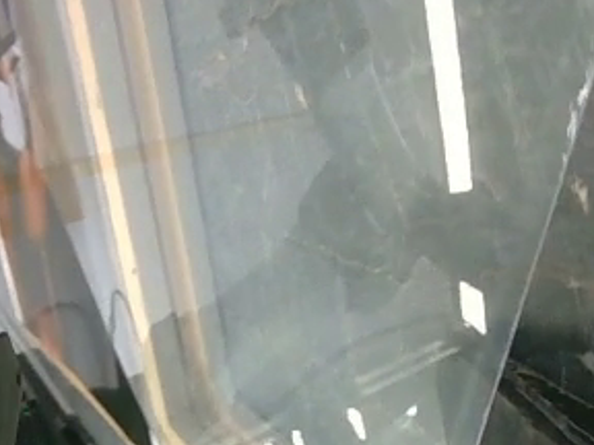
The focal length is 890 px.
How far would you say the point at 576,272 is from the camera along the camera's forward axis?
124 millimetres

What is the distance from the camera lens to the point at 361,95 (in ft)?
0.52

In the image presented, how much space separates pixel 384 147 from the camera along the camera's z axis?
15.7cm

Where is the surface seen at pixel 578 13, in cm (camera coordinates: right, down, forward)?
(3.4, -2.6, 11.3)

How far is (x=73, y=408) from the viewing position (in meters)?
0.51

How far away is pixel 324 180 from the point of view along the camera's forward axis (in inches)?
7.03

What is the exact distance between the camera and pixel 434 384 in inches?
6.42

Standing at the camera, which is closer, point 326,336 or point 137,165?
point 326,336

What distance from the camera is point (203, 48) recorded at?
0.705 feet

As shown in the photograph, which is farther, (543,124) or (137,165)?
(137,165)

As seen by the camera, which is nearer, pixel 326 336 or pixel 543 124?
pixel 543 124

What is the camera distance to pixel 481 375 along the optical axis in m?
0.13

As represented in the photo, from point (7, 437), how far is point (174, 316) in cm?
15.3

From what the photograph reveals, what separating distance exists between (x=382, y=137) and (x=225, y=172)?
0.07 metres

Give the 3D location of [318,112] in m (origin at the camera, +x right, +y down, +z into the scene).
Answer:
(0.004, -0.021, 0.174)

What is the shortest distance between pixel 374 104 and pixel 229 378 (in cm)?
12.4

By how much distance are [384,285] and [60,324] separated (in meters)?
0.34
